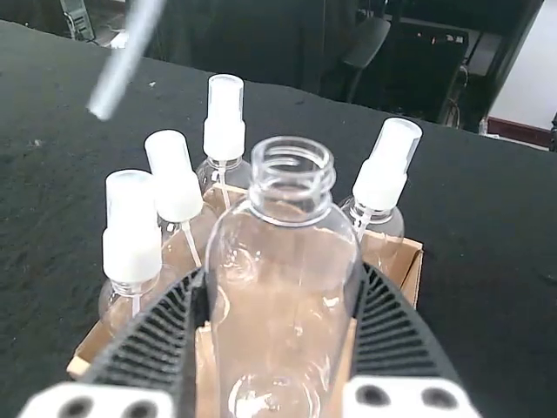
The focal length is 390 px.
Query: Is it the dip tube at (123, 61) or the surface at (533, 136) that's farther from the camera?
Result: surface at (533, 136)
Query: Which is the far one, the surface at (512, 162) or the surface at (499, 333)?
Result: surface at (512, 162)
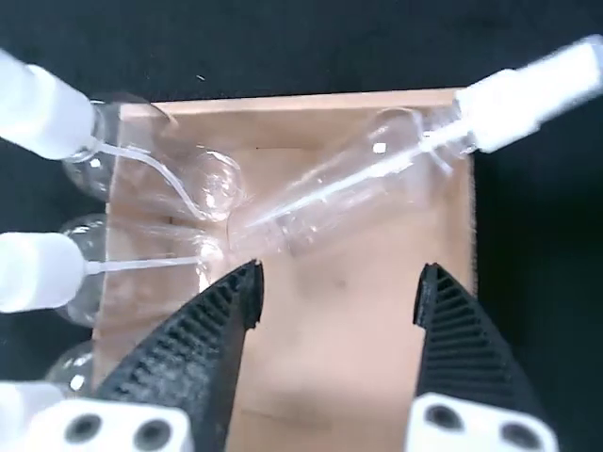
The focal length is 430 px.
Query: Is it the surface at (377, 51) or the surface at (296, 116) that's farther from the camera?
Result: surface at (377, 51)
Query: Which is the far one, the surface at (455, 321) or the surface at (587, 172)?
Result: surface at (587, 172)
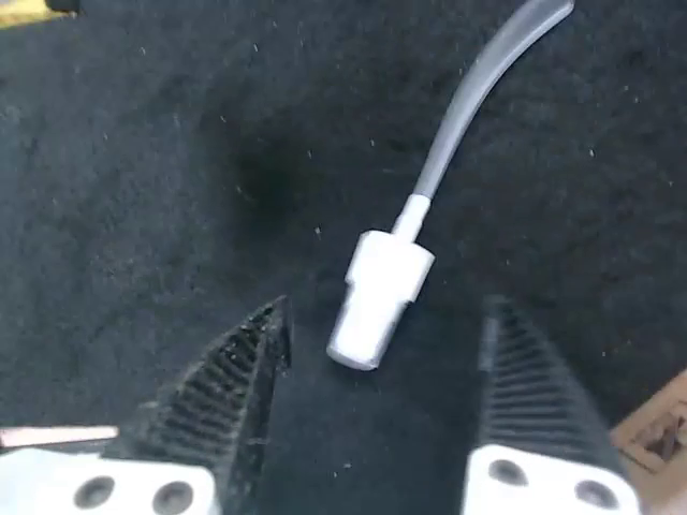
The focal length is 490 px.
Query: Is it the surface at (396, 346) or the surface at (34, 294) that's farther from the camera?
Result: surface at (34, 294)
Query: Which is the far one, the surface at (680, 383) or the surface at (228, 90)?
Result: surface at (228, 90)
